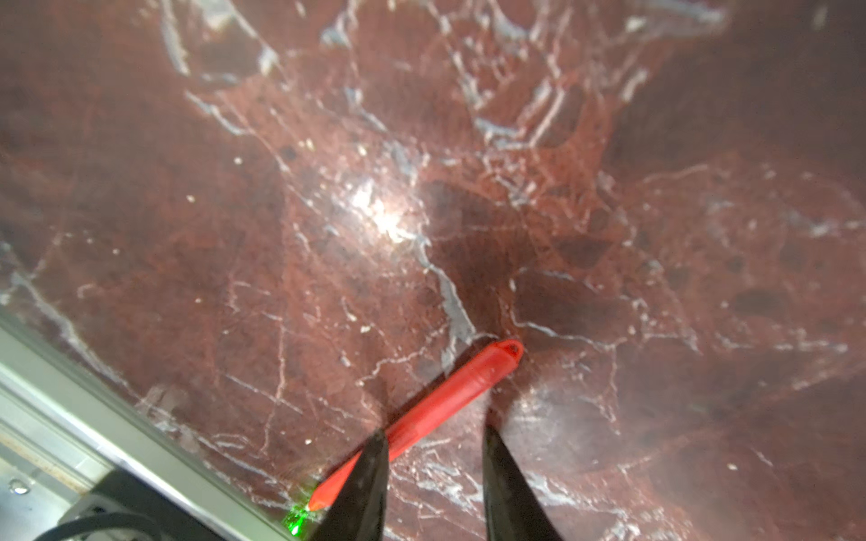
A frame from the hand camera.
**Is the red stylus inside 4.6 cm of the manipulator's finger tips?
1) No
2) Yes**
2

